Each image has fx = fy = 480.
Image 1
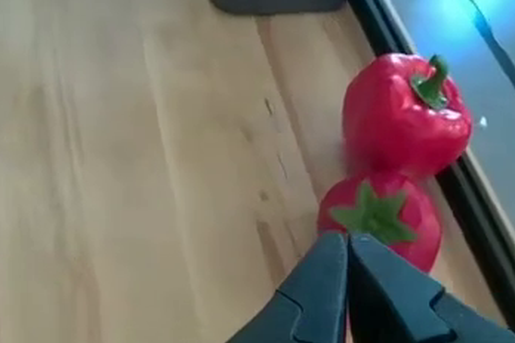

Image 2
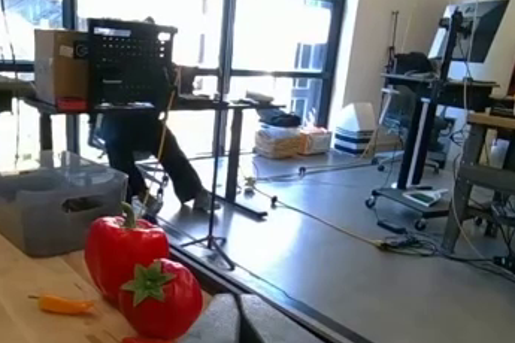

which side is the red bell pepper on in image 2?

left

